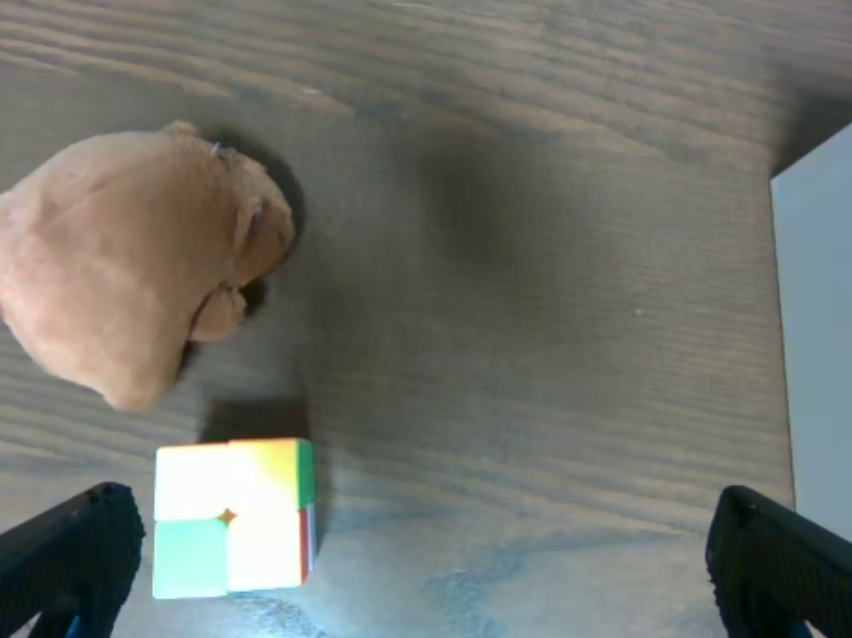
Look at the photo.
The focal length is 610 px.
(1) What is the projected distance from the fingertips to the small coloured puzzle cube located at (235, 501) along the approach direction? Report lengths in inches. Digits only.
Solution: 3.3
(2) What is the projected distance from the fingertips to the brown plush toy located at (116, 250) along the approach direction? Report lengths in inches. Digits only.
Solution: 4.3
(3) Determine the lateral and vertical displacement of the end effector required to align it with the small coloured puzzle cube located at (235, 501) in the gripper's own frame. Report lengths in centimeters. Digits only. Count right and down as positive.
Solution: [-6.1, 7.9]
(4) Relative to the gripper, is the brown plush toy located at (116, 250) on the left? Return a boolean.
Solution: True
